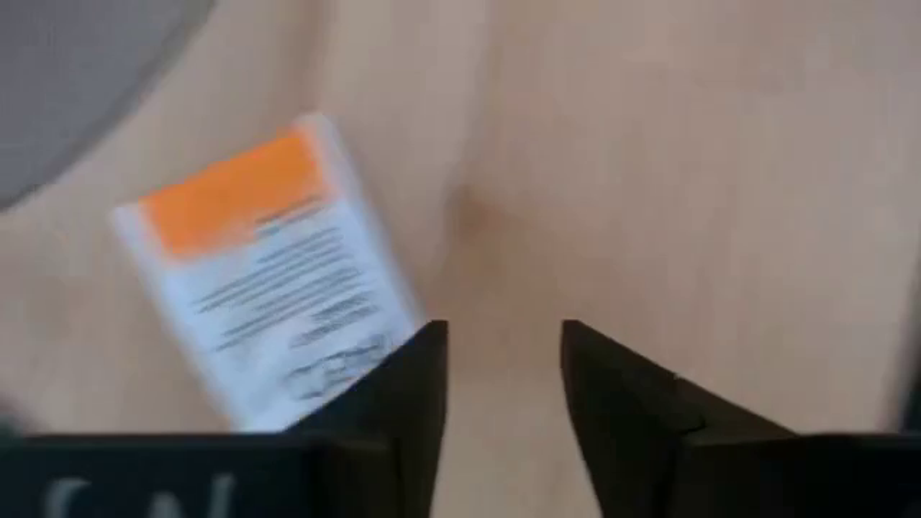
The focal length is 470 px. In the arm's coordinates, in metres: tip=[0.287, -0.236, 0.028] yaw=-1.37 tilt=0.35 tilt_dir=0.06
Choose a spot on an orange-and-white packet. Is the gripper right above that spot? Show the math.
Orange-and-white packet: at (253, 239)
Going straight down, the gripper lands at: (491, 325)
Gap right in the image ≈ -0.072 m
Gap up in the image ≈ 0.027 m
Image right, in the arm's axes = (cos(yaw), sin(yaw)) = (cos(-1.37), sin(-1.37)) = (0.199, -0.980)
Image up, in the arm's axes = (-sin(yaw), cos(yaw)) = (0.980, 0.199)
Move = gap right · image right + gap up · image up = -0.072 · (0.199, -0.980) + 0.027 · (0.980, 0.199) = (0.012, 0.076) m
New position = tip + move = (0.287, -0.236) + (0.012, 0.076) = (0.299, -0.160) m
Distance to move = √(0.012² + 0.076²) = 0.077 m
Lined up (within 0.02 m)? 0.077 ≥ 0.02, so no
